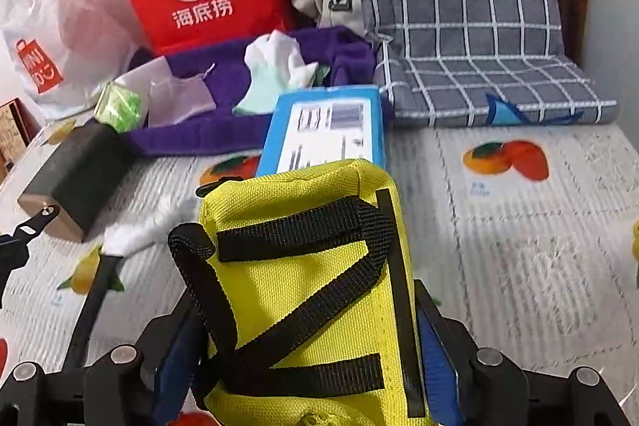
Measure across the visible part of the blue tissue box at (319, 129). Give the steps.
Actual size ≈ 8.8 cm
Opposite edges: (268, 133), (383, 126)
Apparent size = sqrt((383 - 268)^2 + (133 - 126)^2) = 115 px
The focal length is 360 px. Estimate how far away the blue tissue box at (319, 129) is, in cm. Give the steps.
Distance from the camera = focal length * actual size / apparent size = 360 * 8.8 / 115 = 27.5 cm
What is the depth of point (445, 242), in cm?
24.4
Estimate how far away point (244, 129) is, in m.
0.342
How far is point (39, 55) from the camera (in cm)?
41.2
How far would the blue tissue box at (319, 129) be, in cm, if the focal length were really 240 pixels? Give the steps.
Distance from the camera = focal length * actual size / apparent size = 240 * 8.8 / 115 = 18.4 cm
